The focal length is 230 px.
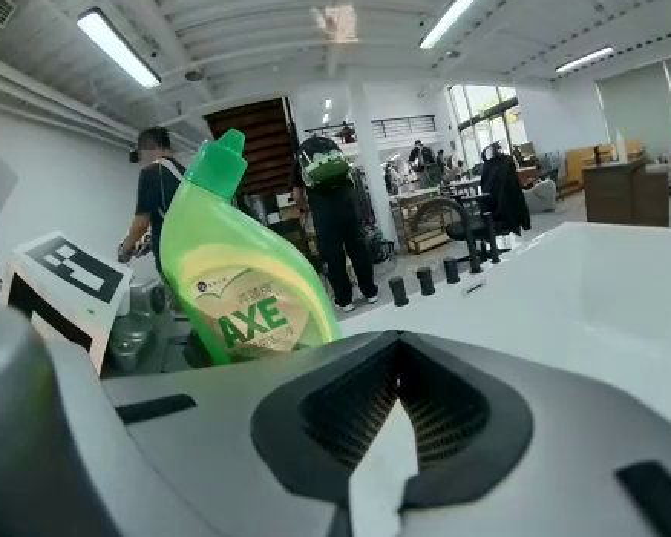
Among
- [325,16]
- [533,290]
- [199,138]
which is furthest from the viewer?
[199,138]

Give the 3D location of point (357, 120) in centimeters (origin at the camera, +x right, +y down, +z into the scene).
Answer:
(22.3, -202.4, 278.8)

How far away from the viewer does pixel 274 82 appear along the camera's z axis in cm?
258.2

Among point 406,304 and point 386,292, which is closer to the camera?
point 406,304

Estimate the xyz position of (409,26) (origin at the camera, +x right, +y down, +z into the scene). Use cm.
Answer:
(68.9, -279.3, 170.0)

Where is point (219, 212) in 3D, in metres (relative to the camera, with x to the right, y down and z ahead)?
(-0.064, -0.028, 0.124)

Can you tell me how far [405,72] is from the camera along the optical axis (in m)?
2.667

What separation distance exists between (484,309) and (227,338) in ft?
2.537

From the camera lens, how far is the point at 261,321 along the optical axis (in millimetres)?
137

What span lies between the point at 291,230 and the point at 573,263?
261.4 cm

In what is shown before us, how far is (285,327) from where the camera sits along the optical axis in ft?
0.457

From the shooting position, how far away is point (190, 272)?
0.128 m

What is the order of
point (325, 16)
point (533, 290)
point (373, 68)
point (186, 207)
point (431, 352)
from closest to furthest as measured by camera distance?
point (431, 352) < point (186, 207) < point (533, 290) < point (325, 16) < point (373, 68)

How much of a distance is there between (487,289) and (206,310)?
2.585ft

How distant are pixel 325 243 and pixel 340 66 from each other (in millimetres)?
2709

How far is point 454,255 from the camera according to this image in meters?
2.351

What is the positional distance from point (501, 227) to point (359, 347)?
1914 mm

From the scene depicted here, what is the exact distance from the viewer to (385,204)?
302.9 centimetres

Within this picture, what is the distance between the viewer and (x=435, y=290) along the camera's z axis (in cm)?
68.7

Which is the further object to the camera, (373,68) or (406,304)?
(373,68)

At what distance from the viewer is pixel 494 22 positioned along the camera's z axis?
1.303 m

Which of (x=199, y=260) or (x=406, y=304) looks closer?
(x=199, y=260)

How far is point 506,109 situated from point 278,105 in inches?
171.23
